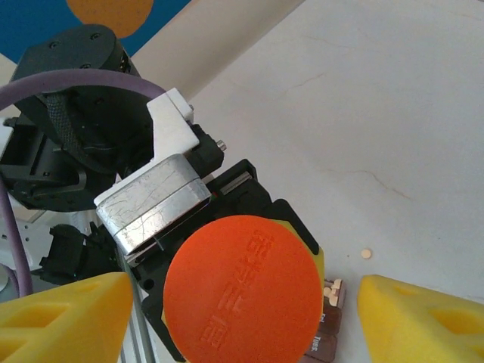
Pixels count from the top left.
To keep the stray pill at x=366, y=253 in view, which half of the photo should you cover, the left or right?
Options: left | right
left
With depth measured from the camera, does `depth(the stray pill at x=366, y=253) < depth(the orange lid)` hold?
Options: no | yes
no
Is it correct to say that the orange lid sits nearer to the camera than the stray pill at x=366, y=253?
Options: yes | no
yes
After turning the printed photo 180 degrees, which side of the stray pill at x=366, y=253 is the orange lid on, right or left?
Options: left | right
right
